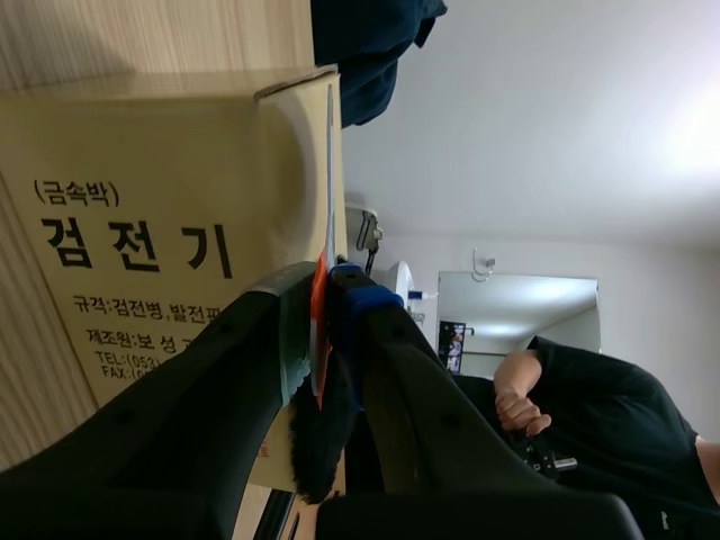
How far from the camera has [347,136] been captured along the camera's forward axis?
1.66 meters

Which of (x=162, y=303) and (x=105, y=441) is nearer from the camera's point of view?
(x=105, y=441)

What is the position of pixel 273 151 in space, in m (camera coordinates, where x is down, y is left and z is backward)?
(-0.036, 0.029, -0.136)

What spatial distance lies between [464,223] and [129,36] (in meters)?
2.10

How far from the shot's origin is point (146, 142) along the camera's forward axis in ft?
0.43

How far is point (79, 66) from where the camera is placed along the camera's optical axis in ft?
0.64

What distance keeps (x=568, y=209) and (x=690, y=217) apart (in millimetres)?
496

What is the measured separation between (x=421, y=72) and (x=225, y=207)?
1.32m

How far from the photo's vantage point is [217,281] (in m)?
0.15

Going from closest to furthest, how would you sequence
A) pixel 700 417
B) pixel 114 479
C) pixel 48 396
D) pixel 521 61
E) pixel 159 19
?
pixel 114 479
pixel 48 396
pixel 159 19
pixel 521 61
pixel 700 417

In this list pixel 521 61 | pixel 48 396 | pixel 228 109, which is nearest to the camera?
pixel 228 109

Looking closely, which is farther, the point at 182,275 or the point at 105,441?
the point at 182,275

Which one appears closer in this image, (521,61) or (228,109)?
(228,109)

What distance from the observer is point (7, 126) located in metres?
0.14

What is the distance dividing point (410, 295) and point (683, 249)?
1.38 m

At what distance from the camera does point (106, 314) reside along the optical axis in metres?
0.17

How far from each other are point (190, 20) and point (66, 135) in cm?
17.4

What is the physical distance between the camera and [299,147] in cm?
16.1

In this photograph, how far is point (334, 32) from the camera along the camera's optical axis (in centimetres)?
54.5

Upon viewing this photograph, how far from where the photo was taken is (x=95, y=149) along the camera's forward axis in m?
0.14

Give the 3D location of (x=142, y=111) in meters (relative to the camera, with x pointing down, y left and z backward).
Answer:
(-0.045, 0.066, -0.127)

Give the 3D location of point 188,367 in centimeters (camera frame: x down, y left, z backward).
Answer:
(1.7, 3.0, -7.4)

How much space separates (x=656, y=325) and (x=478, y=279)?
2.883 feet
